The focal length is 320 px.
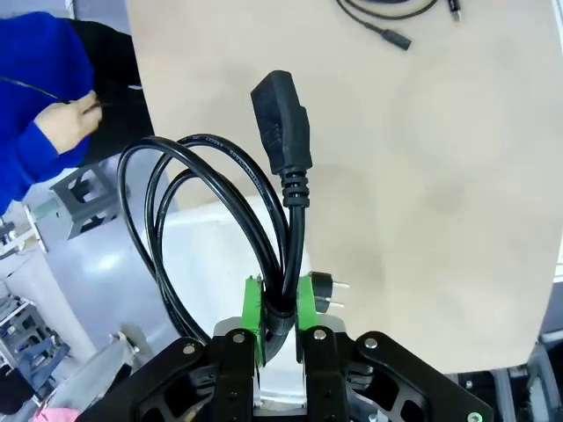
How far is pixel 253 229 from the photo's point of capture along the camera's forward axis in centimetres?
14.3

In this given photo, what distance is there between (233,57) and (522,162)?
15.87 inches

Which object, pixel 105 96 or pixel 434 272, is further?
pixel 105 96

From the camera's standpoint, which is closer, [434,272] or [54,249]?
[434,272]

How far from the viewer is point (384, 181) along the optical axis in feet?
1.290

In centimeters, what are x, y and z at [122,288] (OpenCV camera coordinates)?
(-121.2, 55.4, 220.1)

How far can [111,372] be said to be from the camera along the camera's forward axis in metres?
2.328

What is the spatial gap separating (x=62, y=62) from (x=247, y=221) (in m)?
0.635

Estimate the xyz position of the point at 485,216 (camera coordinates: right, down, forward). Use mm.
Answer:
(271, 0, 364)

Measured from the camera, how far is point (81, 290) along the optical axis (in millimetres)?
2480

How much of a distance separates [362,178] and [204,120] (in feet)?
0.777

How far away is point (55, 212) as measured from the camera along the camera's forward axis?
1.444 metres

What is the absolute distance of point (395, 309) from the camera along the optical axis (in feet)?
1.529

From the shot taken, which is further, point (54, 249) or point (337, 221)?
point (54, 249)

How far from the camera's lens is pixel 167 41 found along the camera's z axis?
1.321ft

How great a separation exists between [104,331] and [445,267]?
10.278 feet

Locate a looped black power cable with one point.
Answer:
(281,132)

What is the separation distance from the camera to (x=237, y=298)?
1.789 ft
